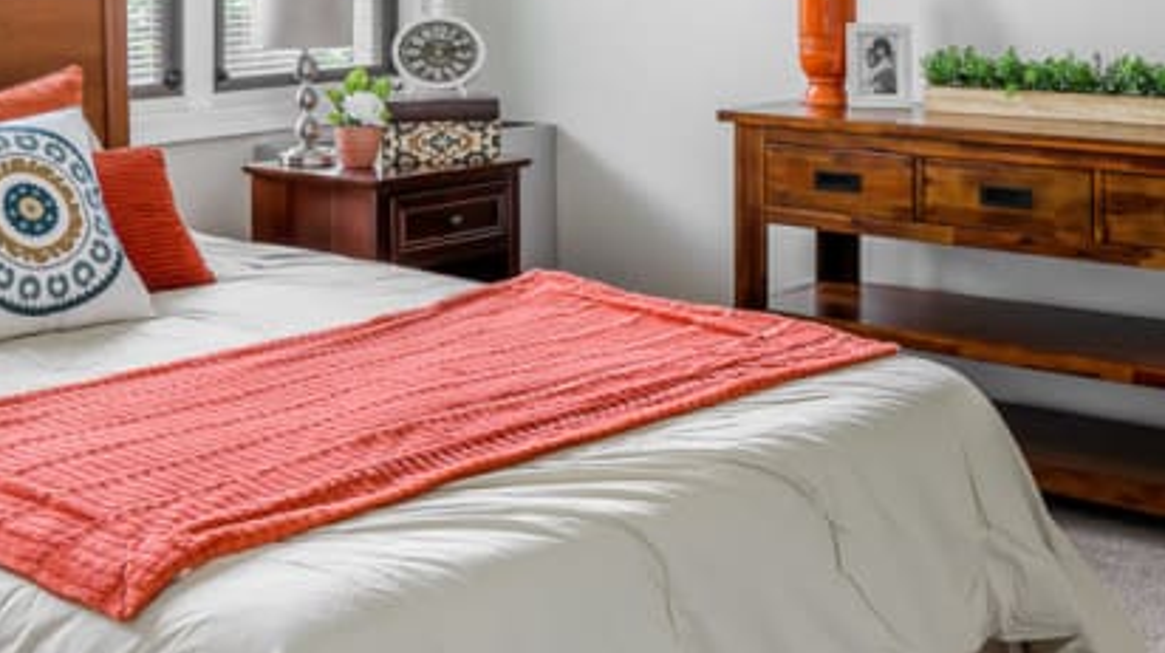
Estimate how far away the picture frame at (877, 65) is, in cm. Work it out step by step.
Edge pixels: (882, 22), (882, 107)
Real size ≈ 19.4 cm
Apparent size = 107 − 22 = 85 px
Focal length ≈ 1950 px
Depth = focal length × real size / apparent size = 1950 × 19.4 / 85 = 445.1 cm
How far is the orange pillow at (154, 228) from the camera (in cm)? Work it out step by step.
Edge pixels: (120, 147), (180, 290)
Real size ≈ 29.0 cm
Apparent size = √((180 − 120)² + (290 − 147)²) = 155 px
Depth = focal length × real size / apparent size = 1950 × 29.0 / 155 = 364.8 cm
